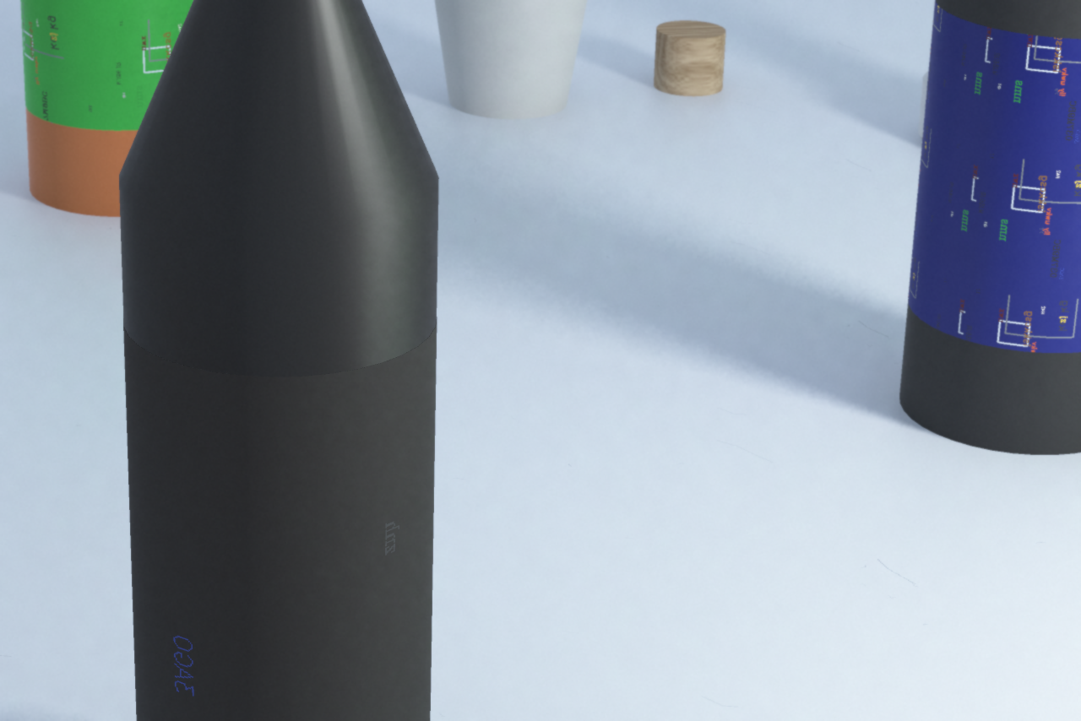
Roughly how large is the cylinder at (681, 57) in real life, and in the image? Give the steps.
Physical size ≈ 3.6 cm
Endpoints: (654, 56), (723, 60)
Size in the image = sqrt((723 - 654)^2 + (60 - 56)^2) = 69 px
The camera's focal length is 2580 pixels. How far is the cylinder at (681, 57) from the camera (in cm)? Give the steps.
Distance = focal length * physical size / size in the image = 2580 * 3.6 / 69 = 134.6 cm
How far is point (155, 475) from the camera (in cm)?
61.8
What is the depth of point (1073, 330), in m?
0.918
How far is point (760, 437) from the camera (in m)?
0.943
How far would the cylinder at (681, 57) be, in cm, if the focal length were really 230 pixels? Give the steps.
Distance = focal length * physical size / size in the image = 230 * 3.6 / 69 = 12.0 cm
